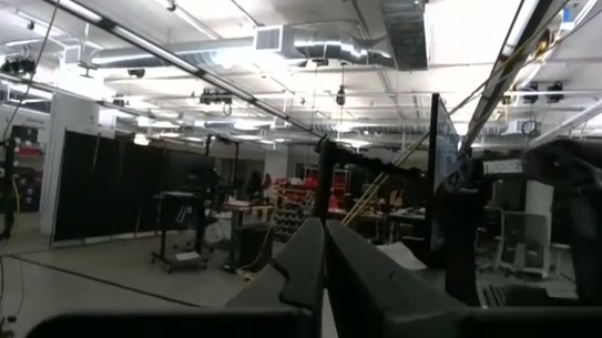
The camera is separated from pixel (36, 238) by 16.2 feet.
The camera depth at pixel (156, 151) is 18.0 feet.
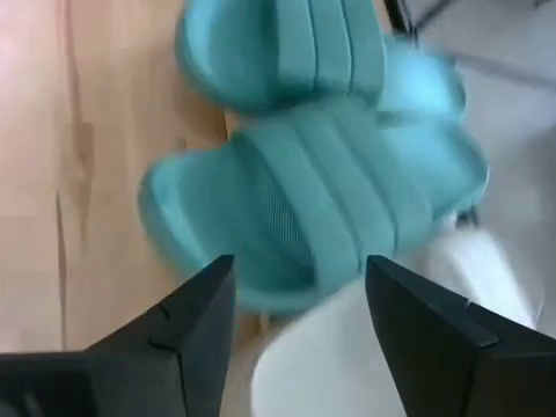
The camera is separated from pixel (309, 219) by 0.6 feet.
The camera depth at pixel (419, 26) is 7.0 feet.
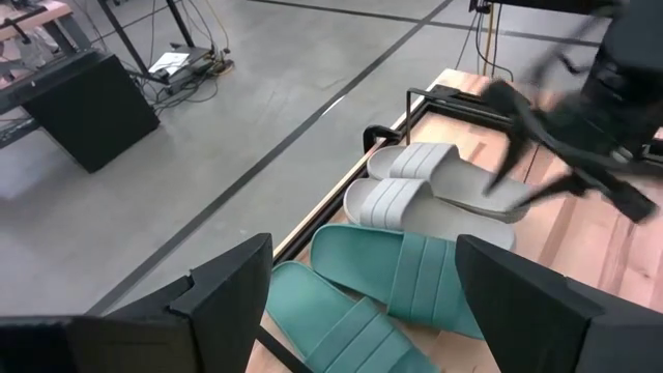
The camera is separated from pixel (49, 305) by 5.5 feet.
The camera depth at pixel (98, 114) is 7.3 feet.
